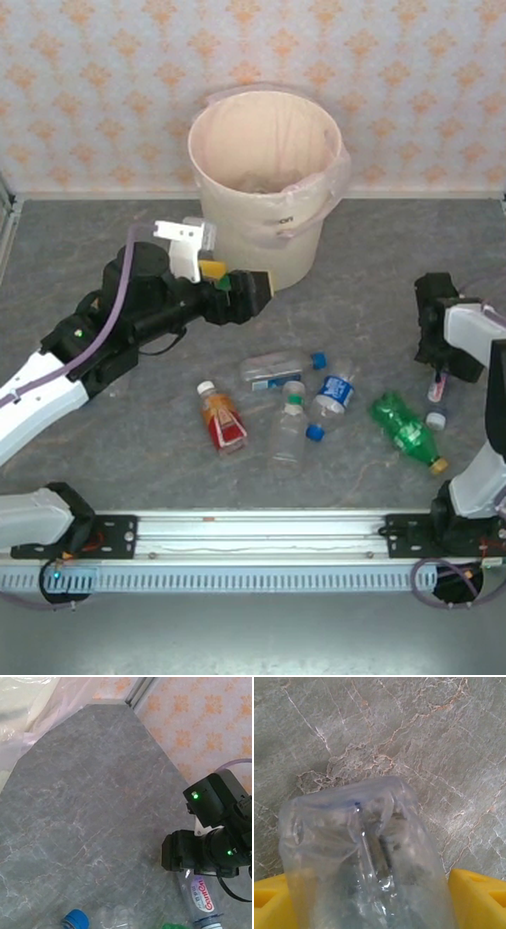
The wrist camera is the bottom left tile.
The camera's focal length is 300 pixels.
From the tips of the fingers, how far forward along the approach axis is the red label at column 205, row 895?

28 cm.

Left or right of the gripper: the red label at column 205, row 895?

Right.

